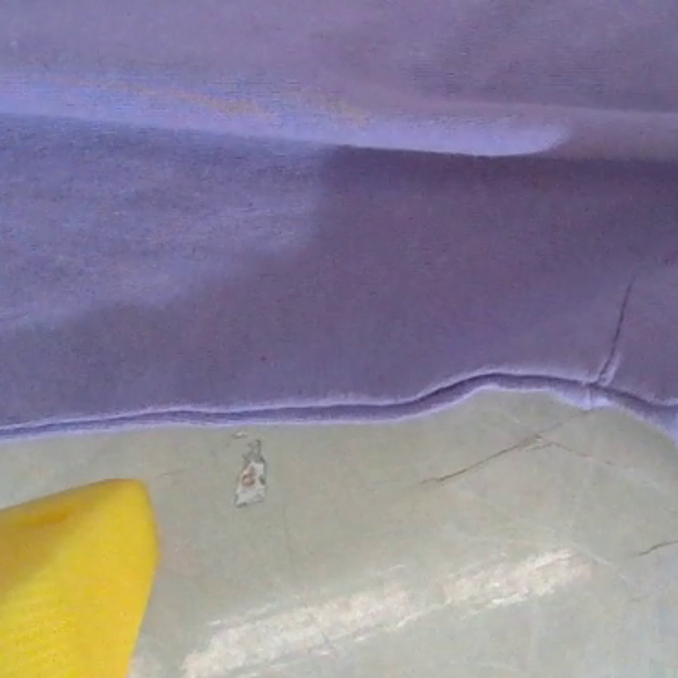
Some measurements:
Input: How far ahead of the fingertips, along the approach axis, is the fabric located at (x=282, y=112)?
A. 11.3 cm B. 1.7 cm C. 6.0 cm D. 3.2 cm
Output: C
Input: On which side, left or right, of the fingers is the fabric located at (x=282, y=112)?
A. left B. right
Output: A
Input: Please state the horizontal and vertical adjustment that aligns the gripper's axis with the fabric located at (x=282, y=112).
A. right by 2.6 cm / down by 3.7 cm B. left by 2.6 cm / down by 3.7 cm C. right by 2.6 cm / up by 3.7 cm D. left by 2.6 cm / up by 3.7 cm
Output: D
